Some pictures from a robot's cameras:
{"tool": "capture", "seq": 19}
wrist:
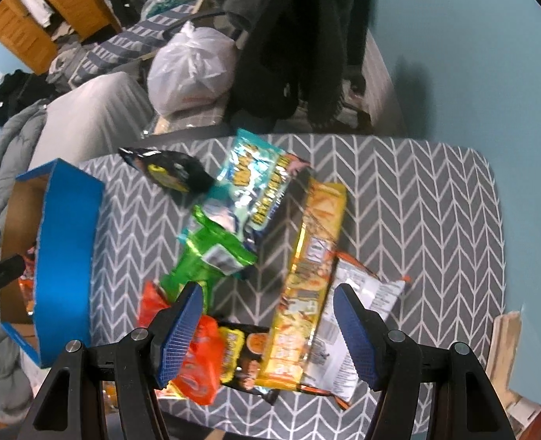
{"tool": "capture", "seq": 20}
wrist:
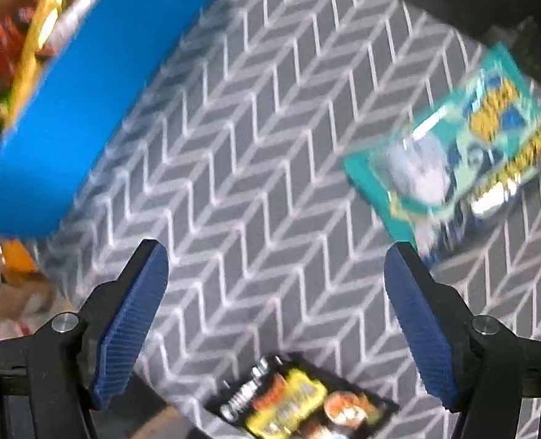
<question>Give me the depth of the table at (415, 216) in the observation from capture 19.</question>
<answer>~27.0 cm</answer>
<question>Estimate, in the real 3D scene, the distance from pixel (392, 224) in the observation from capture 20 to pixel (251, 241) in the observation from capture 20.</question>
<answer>~10.3 cm</answer>
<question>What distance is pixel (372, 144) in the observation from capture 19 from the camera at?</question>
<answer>~29.9 cm</answer>
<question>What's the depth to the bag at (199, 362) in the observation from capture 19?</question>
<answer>~20.5 cm</answer>
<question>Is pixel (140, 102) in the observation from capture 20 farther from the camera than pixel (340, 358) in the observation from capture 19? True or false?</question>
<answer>true</answer>
